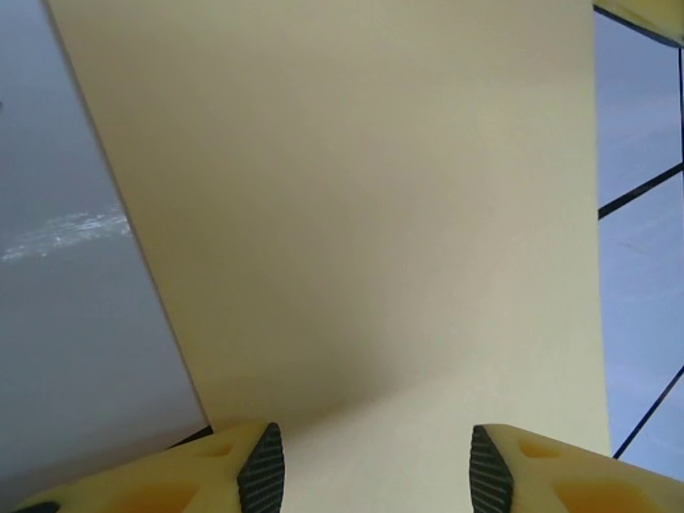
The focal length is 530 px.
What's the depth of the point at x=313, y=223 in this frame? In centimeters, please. About 10 centimeters.
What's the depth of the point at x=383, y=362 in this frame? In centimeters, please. About 12 centimeters.
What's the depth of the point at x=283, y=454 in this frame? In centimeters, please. About 10 centimeters.
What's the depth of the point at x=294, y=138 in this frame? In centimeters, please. About 10 centimeters.
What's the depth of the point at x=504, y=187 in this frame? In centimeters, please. About 14 centimeters.
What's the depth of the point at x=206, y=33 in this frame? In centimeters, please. About 9 centimeters.
